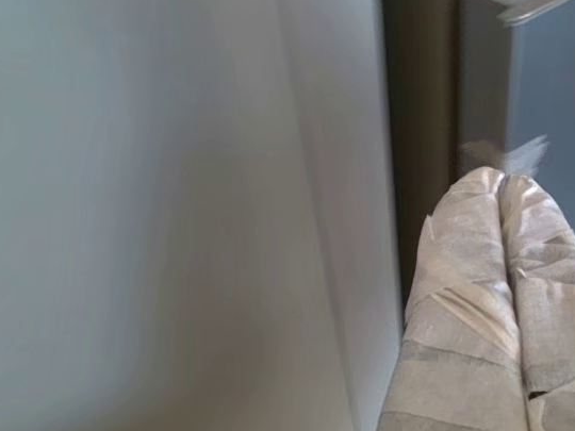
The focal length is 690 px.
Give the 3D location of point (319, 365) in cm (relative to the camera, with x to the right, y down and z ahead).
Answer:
(2.8, 12.8, 60.2)

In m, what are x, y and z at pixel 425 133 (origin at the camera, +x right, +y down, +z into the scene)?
(0.102, -0.062, 0.517)

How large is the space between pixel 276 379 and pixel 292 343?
1.41 inches

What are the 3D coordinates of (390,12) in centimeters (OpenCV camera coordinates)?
(6.8, -13.7, 46.8)

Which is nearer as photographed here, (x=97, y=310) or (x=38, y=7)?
(x=38, y=7)

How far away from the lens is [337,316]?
0.579 m

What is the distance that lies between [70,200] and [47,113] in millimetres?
50

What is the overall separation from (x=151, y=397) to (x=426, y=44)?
0.301 metres

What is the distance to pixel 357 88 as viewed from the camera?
45.4 cm

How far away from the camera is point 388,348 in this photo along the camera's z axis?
658 mm

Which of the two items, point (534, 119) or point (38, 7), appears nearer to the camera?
point (38, 7)

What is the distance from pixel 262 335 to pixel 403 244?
15.9cm

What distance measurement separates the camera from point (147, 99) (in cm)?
37.3

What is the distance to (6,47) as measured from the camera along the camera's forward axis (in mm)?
322

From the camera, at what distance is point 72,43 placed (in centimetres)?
33.7

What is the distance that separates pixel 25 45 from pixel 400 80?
10.19 inches

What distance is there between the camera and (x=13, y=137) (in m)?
0.345

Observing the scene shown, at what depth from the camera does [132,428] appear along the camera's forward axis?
0.498 metres

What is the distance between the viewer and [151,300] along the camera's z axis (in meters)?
0.447

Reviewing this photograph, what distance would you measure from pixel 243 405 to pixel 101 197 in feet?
0.796

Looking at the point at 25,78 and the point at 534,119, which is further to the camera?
the point at 534,119
